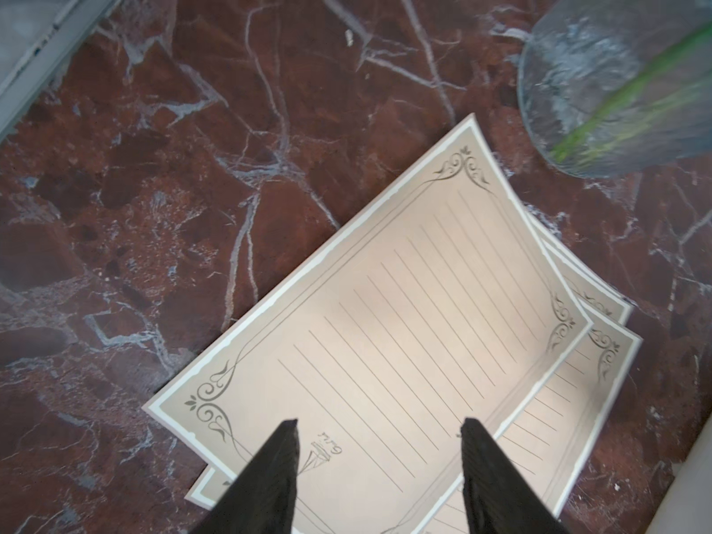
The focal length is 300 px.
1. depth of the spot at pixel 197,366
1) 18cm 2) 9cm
1)
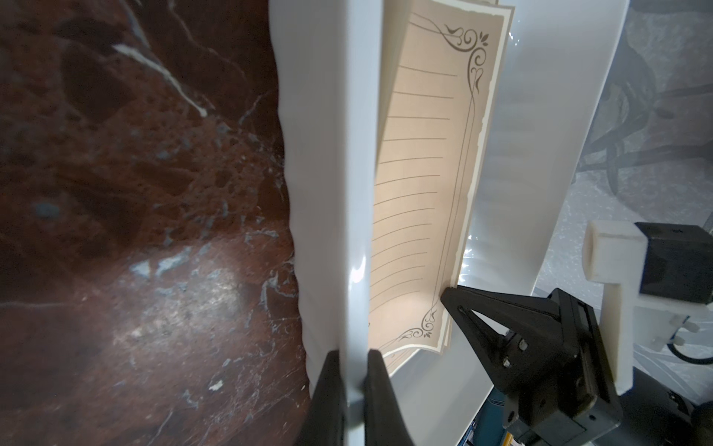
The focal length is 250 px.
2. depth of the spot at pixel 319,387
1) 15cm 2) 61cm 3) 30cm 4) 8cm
4)
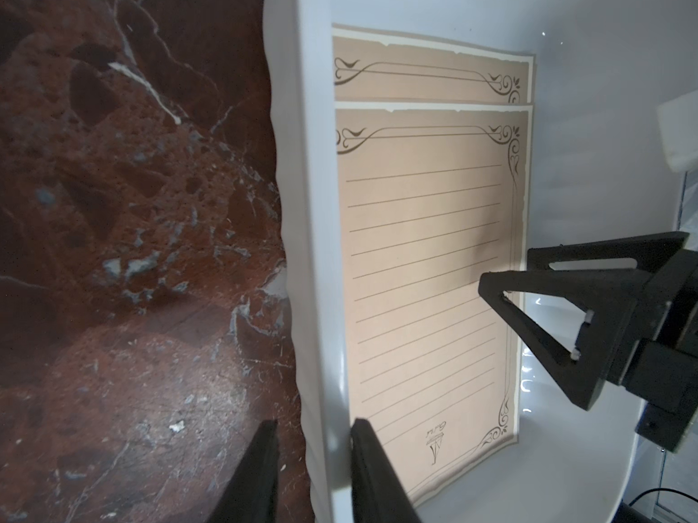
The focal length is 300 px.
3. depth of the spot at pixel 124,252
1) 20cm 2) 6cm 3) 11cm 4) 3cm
3)
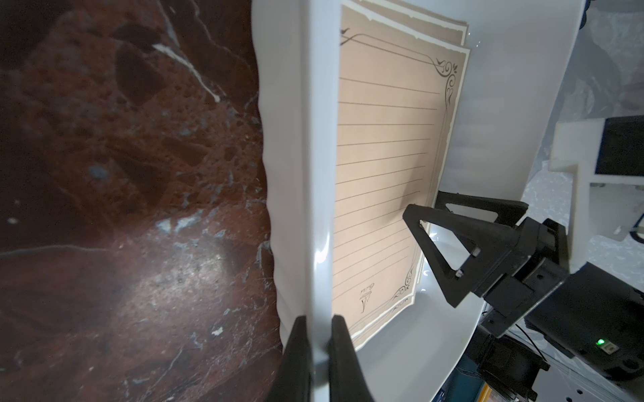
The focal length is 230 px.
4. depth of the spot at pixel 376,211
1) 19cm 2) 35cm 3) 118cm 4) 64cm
1)
